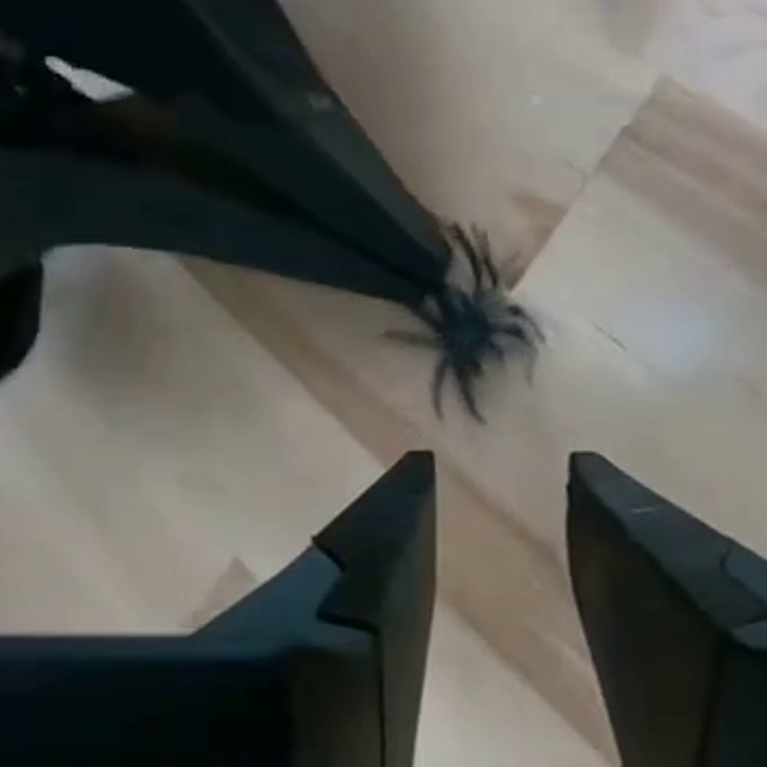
Does the TCP fall short of the black spider decoration seen at (473, 328) after 4 cm along its heading?
no
Operator question: how far should I jog the arm left/right and up/down to center on the black spider decoration seen at (473, 328)? (in cm)
left: 0.6 cm, then up: 1.7 cm
